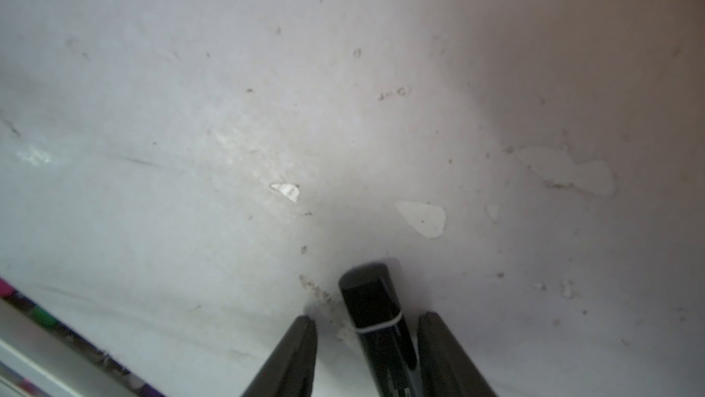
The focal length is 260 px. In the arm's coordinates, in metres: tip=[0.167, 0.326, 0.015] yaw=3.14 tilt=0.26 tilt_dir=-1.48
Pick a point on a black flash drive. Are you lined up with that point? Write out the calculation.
Black flash drive: pixel (381, 335)
Going straight down, the gripper lands at: (365, 330)
Error right in the picture ≈ 0.005 m
Error up in the picture ≈ 0.004 m
Picture right, in the arm's axes = (cos(yaw), sin(yaw)) = (cos(3.14), sin(3.14)) = (-1.000, 0.002)
Picture up, in the arm's axes = (-sin(yaw), cos(yaw)) = (-0.002, -1.000)
Move = error right · picture right + error up · picture up = 0.005 · (-1.000, 0.002) + 0.004 · (-0.002, -1.000) = (-0.005, -0.004) m
Target = tip + move = (0.167, 0.326) + (-0.005, -0.004) = (0.162, 0.322) m
Length of the move = √((-0.005)² + (-0.004)²) = 0.006 m
Lined up (within 0.02 m)? 0.006 < 0.02, so yes
